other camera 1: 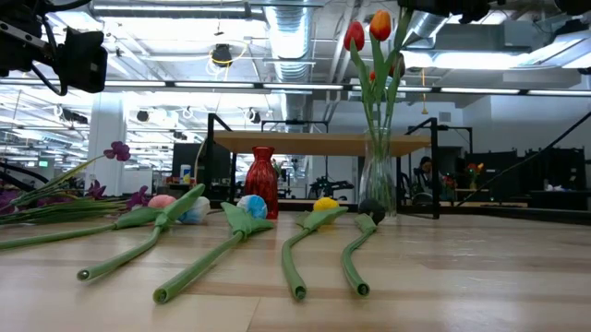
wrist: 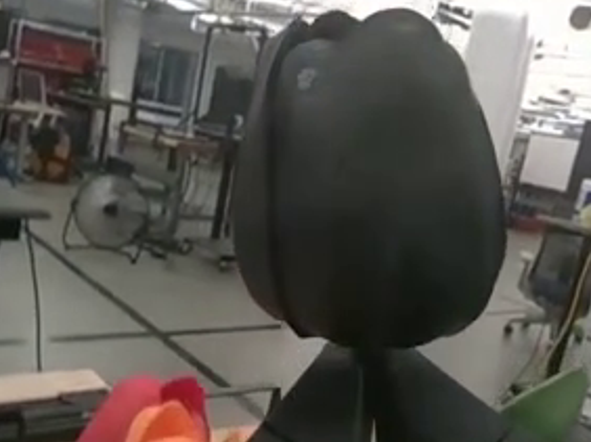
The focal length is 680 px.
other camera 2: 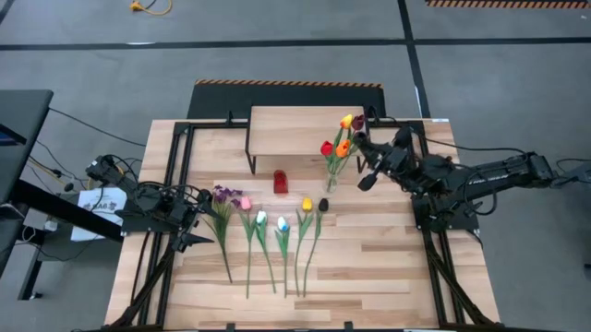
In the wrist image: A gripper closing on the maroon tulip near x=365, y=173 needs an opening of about 1.5in.
